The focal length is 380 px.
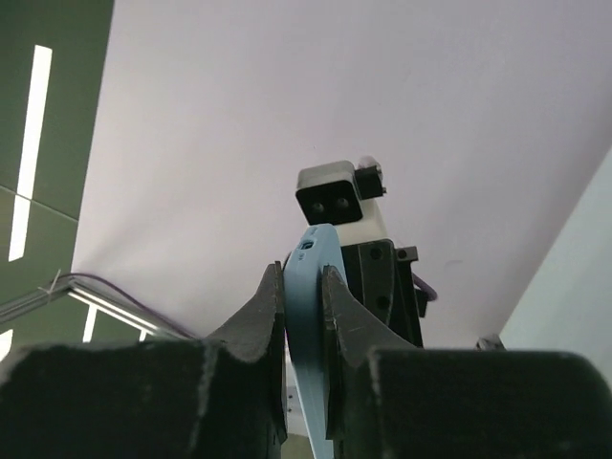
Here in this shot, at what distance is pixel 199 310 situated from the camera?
2.889 ft

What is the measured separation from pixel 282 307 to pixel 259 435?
0.040 meters

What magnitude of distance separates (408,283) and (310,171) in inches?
4.11

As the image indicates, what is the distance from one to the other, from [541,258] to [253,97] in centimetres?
61.9

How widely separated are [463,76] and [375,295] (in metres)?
0.554

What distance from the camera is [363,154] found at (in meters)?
0.707

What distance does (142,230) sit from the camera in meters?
0.860

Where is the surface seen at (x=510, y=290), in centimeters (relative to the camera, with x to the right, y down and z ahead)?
(38.0, 11.1, 70.7)

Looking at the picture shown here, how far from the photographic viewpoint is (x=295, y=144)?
731 millimetres

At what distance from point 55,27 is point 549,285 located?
1.301 meters

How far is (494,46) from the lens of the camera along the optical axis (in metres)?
0.617

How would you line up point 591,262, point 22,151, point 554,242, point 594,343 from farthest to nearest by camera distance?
point 22,151 > point 554,242 > point 591,262 > point 594,343

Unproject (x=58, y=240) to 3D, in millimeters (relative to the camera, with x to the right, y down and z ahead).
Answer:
(-792, 27, 1166)

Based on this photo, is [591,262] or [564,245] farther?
[564,245]

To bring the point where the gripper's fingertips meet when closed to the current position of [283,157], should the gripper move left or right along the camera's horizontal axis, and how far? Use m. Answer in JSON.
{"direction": "left", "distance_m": 0.052}

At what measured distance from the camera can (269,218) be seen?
2.567 feet

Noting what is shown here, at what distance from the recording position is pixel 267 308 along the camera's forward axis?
10.0cm

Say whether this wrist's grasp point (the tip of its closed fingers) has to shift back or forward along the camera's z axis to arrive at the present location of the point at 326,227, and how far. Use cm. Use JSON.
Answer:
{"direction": "forward", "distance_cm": 2.6}

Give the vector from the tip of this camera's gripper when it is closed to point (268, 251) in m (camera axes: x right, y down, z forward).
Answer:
(-0.089, 0.024, 0.652)

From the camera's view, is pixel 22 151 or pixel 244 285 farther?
pixel 22 151

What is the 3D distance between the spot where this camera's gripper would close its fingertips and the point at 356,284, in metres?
0.111

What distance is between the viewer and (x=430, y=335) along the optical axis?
0.770 m

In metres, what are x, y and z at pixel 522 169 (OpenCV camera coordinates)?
(0.373, -0.109, 0.651)

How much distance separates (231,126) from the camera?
75.0 centimetres

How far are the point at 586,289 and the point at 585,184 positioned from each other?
23.8cm

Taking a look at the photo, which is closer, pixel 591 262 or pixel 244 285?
pixel 591 262

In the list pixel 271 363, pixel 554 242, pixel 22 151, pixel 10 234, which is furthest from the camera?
pixel 10 234
